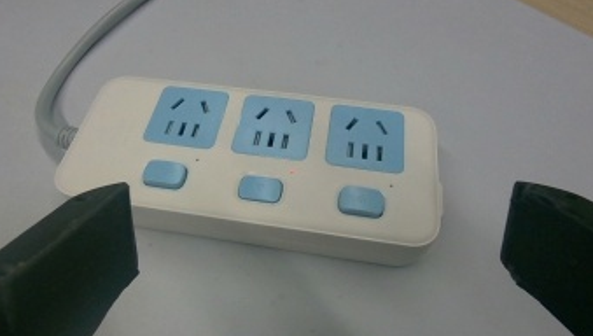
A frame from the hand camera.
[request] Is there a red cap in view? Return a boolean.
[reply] False
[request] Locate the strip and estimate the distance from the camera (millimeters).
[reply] [265, 172], 163 millimetres
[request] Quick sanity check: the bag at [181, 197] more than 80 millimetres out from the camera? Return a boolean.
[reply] No bag in view, so I can't say.
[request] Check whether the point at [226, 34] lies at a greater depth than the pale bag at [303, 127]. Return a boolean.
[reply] No pale bag in view, so I can't say.
